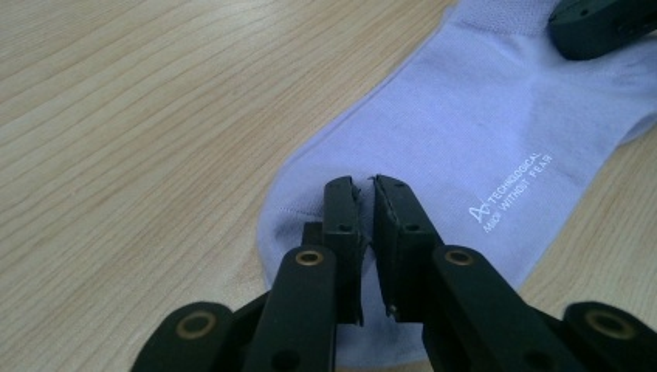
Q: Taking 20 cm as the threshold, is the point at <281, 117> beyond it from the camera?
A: no
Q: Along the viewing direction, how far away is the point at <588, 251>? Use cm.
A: 12.0
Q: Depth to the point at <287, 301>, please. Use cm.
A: 5.9
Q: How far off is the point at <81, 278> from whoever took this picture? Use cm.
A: 10.8
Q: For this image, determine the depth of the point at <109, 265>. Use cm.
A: 11.0
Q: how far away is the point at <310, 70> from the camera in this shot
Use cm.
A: 14.7
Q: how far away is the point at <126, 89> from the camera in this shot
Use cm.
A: 13.9
